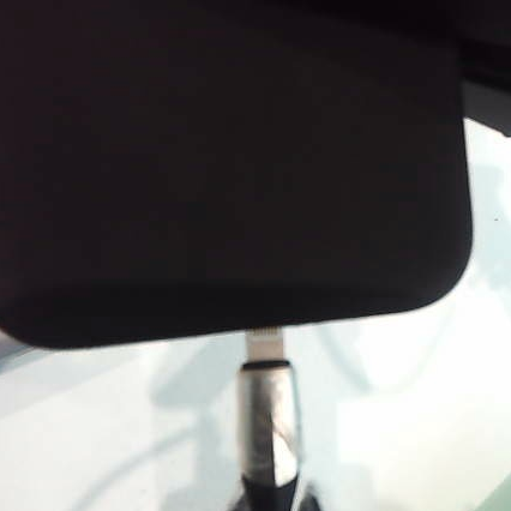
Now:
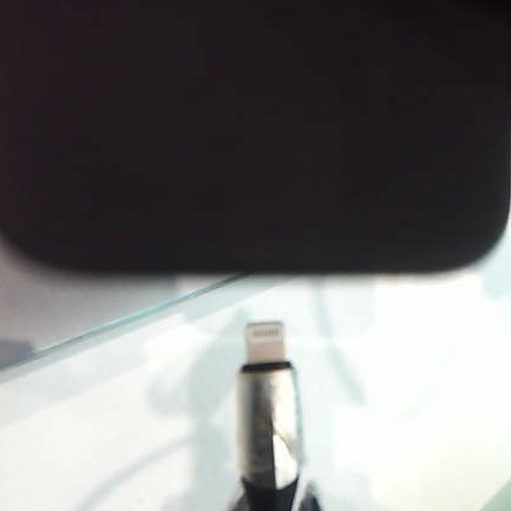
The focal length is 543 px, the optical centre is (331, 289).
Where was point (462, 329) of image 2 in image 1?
[465, 319]
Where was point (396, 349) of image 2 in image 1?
[399, 340]
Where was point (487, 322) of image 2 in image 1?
[491, 312]
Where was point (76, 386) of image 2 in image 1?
[76, 377]
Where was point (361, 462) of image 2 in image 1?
[364, 453]
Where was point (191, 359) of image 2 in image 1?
[192, 349]
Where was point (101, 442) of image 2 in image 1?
[102, 432]
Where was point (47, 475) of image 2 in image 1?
[48, 466]
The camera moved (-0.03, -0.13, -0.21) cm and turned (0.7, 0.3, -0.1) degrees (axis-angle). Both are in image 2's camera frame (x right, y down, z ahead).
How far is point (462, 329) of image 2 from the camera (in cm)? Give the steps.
Same point in image 1: (465, 319)
Lens distortion: small
Without the rotation = (465, 319) rotated by (-0.7, -0.3, 0.1) degrees = (462, 326)
Disparity in y = 326 - 329 = -3 px, too small to triangulate
Depth ≈ 31.5 cm
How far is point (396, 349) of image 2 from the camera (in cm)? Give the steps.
Same point in image 1: (399, 340)
Lens distortion: small
Without the rotation = (399, 340) rotated by (-0.7, -0.3, 0.1) degrees = (396, 347)
Disparity in y = 347 - 349 = -2 px, too small to triangulate
Depth ≈ 28.1 cm
